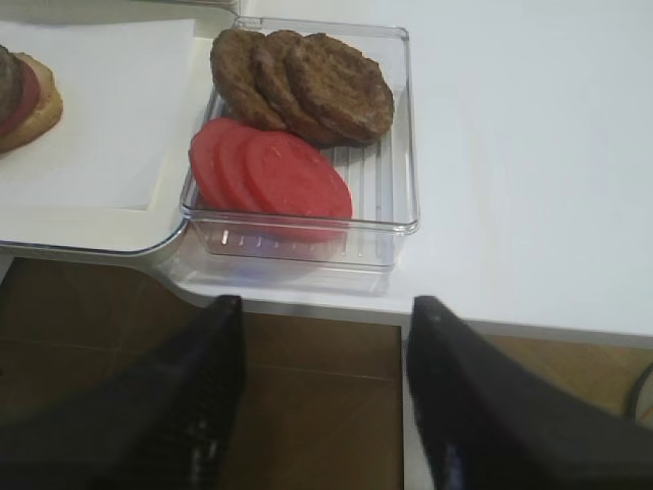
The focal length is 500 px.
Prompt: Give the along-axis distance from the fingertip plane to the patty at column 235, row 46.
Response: About 0.250 m, forward only.

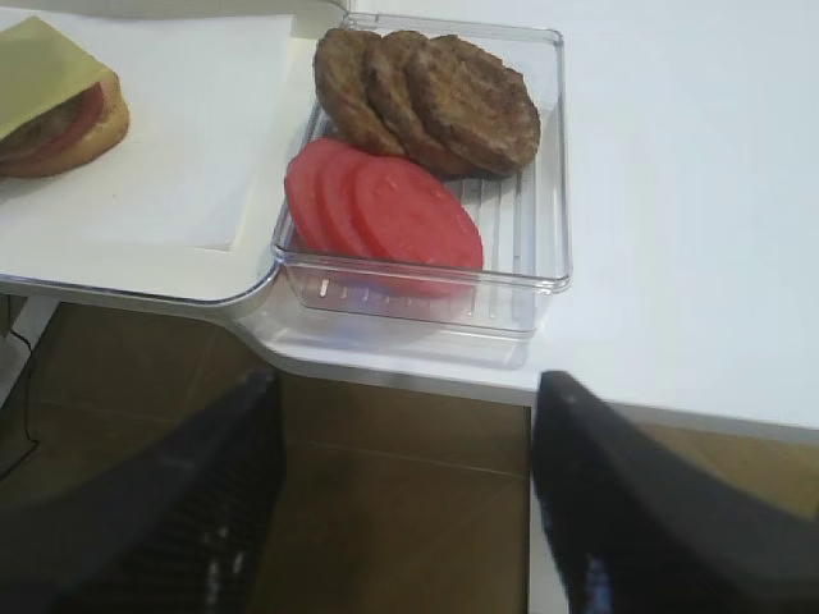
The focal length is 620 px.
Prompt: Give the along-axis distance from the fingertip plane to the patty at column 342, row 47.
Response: About 0.250 m, forward only.

